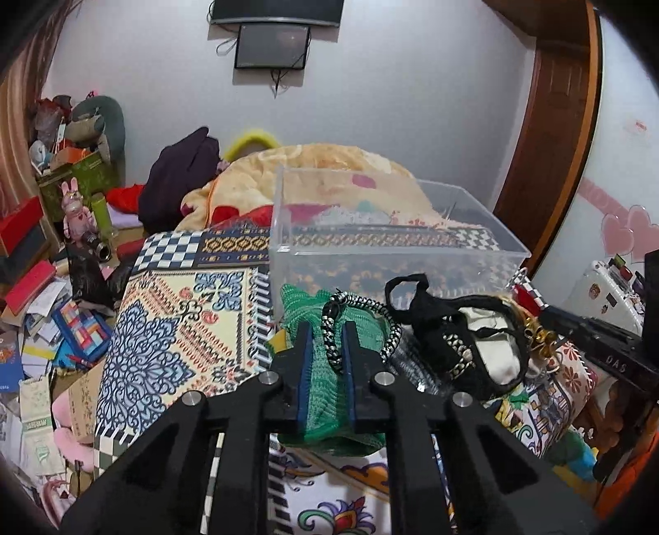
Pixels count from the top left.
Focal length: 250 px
larger camera distance pixel (405, 148) or pixel (445, 381) ... pixel (405, 148)
estimated 3D distance, pixel (405, 148) to pixel (445, 381) ... 69.8 inches
Euclidean pixel (187, 110)–pixel (411, 323) ... 64.0 inches
distance pixel (356, 285) to pixel (239, 110) ... 58.5 inches
pixel (187, 110)-pixel (411, 323) closer to camera ... pixel (411, 323)
pixel (193, 357) distance from viewpoint ... 6.5 inches
pixel (239, 110) distance from viewpoint ... 47.9 inches
